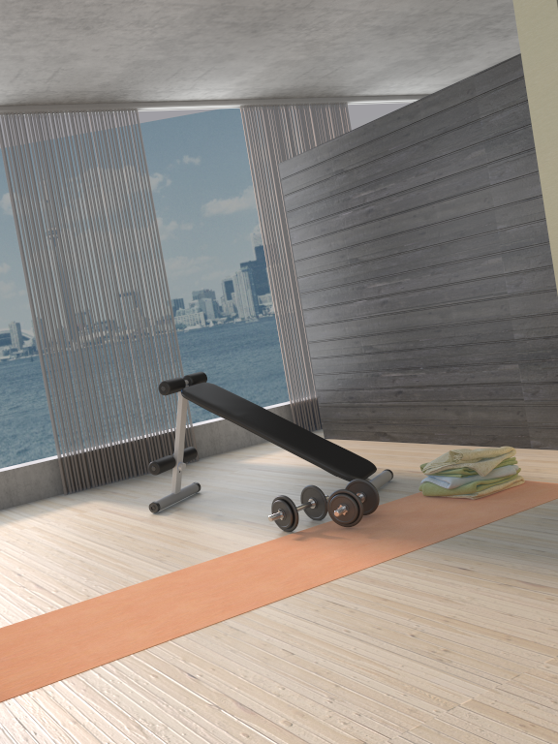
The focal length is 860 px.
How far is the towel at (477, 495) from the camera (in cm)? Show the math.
Edge pixels: (430, 496), (520, 475)
Real size ≈ 45.4 cm
Size in pixels = √((520 - 430)² + (496 - 475)²) = 92 px
Distance = focal length · real size / size in pixels = 860 · 45.4 / 92 = 424.4 cm
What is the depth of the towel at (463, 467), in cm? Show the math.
Edge pixels: (423, 472), (516, 462)
Real size ≈ 46.5 cm
Size in pixels = √((516 - 423)² + (472 - 462)²) = 94 px
Distance = focal length · real size / size in pixels = 860 · 46.5 / 94 = 425.4 cm
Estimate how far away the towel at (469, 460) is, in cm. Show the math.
Edge pixels: (429, 461), (513, 459)
Real size ≈ 40.8 cm
Size in pixels = √((513 - 429)² + (461 - 459)²) = 84 px
Distance = focal length · real size / size in pixels = 860 · 40.8 / 84 = 417.7 cm
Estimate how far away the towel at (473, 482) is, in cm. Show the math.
Edge pixels: (420, 491), (523, 478)
Real size ≈ 50.8 cm
Size in pixels = √((523 - 420)² + (491 - 478)²) = 104 px
Distance = focal length · real size / size in pixels = 860 · 50.8 / 104 = 420.1 cm
